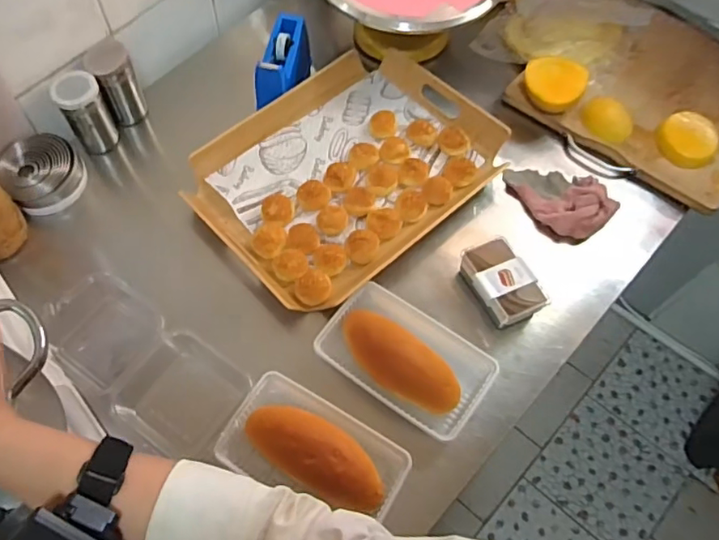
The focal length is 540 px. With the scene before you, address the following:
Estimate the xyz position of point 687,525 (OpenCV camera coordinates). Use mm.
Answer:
(770, 613, 1335)

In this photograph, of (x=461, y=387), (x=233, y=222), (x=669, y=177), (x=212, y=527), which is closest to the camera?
(x=212, y=527)

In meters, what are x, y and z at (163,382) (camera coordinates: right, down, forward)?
(-0.254, 0.145, 0.661)

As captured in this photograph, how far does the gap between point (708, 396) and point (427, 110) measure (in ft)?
3.774

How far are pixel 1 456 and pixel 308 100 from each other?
2.356ft

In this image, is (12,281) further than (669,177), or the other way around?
(669,177)

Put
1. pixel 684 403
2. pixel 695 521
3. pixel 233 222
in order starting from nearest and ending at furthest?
pixel 233 222 → pixel 695 521 → pixel 684 403

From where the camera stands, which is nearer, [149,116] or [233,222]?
[233,222]

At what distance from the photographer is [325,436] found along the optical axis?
58.7 centimetres

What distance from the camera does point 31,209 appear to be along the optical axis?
0.773 m

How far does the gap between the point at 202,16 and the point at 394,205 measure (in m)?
0.501

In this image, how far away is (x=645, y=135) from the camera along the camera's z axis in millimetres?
902

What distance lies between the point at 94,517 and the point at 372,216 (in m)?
0.565

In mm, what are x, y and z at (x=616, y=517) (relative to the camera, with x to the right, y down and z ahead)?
(612, 602, 1337)

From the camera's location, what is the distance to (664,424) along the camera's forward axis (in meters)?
1.464

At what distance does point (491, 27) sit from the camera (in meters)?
1.000

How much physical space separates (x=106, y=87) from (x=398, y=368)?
0.619 m

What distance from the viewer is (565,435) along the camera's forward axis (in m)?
1.431

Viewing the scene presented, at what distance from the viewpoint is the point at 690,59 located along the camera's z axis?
96.2cm

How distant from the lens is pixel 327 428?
0.593m

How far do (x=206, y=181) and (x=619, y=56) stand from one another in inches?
27.28

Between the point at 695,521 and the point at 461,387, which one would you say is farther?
the point at 695,521

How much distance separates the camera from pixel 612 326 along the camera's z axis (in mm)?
1614
